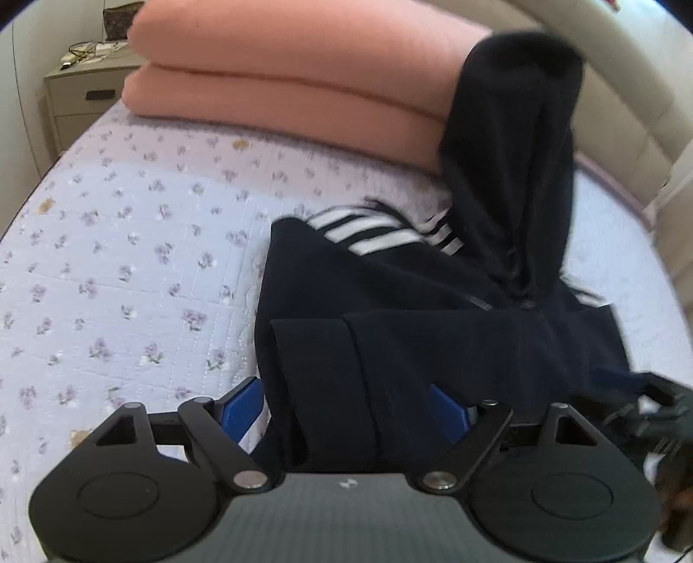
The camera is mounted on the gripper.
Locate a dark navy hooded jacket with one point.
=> (412,312)
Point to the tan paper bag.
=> This photo doesn't show any tan paper bag.
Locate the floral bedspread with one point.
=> (108,243)
